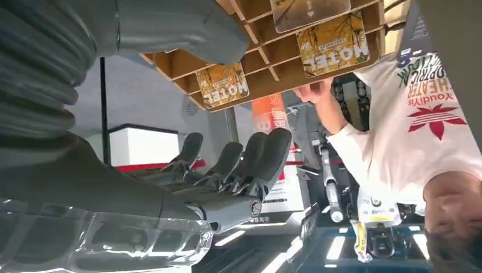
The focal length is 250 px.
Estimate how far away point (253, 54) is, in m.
0.27
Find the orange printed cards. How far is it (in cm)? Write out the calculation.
Position in the image: (223, 85)
Opposite edges: (200, 90), (245, 78)
Apparent size = √((245 - 200)² + (90 - 78)²) = 47 px
Actual size ≈ 5.5 cm
Depth = focal length × actual size / apparent size = 250 × 5.5 / 47 = 29.3 cm
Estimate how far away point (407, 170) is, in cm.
73.5
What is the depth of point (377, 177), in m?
0.79
